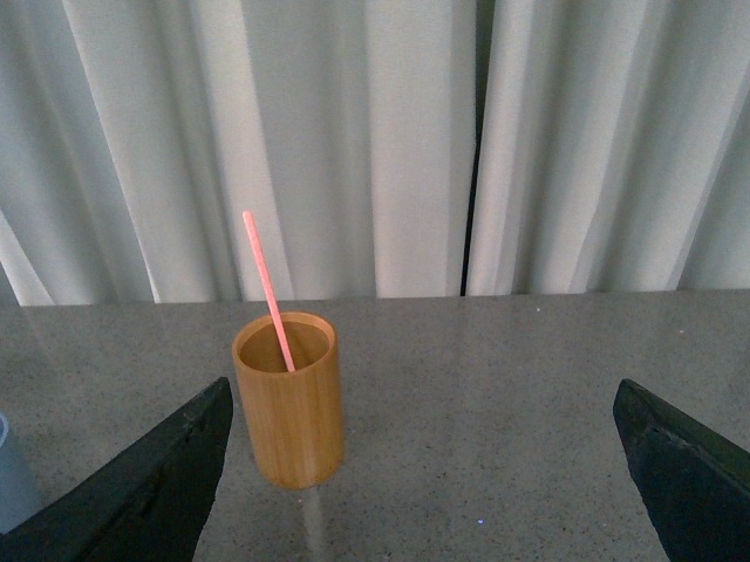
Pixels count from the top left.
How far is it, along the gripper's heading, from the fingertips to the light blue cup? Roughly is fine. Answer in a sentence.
To be level with the light blue cup, the gripper must still advance 6 in.

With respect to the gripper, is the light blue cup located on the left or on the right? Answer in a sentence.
To reach the light blue cup, the hand has to go left.

